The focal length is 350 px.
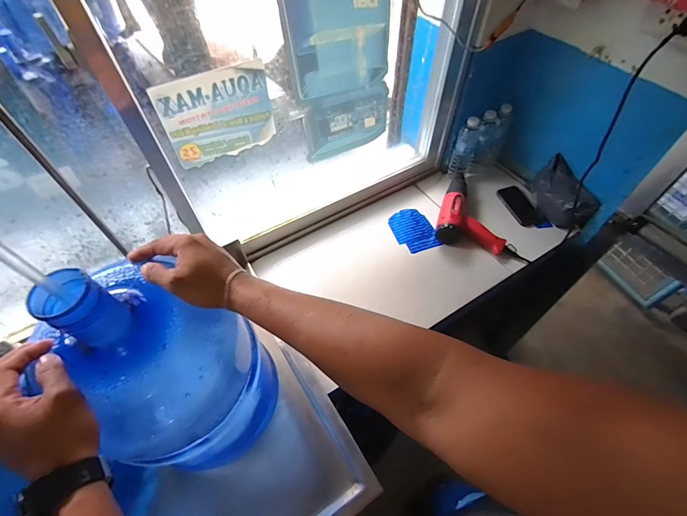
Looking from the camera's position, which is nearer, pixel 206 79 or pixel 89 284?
pixel 89 284

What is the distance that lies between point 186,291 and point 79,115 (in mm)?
395

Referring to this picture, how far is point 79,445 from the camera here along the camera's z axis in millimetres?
327

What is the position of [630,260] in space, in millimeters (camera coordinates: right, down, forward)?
(1411, 11, 1703)

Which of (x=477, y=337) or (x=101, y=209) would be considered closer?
(x=101, y=209)

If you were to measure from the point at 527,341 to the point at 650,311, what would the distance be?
601mm

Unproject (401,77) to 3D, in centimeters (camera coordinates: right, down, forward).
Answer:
(18.5, -58.0, 110.9)

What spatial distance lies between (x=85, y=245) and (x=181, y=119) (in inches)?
13.83

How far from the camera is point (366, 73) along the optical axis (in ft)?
2.475

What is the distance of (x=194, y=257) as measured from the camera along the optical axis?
0.413 m

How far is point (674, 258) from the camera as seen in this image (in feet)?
2.448

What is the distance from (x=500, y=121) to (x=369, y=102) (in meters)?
0.461

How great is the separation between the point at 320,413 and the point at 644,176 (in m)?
0.884

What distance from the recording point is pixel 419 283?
3.150 feet

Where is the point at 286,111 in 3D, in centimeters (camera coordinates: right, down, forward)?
(-11.8, -30.2, 71.3)

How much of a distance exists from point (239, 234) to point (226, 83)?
0.370m

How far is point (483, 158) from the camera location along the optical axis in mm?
1135

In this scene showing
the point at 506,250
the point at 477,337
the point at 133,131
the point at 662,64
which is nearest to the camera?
the point at 133,131

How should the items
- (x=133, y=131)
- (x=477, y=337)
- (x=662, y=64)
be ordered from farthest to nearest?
(x=477, y=337), (x=662, y=64), (x=133, y=131)

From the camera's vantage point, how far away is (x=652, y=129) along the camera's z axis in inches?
28.86

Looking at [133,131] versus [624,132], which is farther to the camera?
[624,132]

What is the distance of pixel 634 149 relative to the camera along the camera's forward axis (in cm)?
77.4

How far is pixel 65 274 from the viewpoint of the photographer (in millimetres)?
327
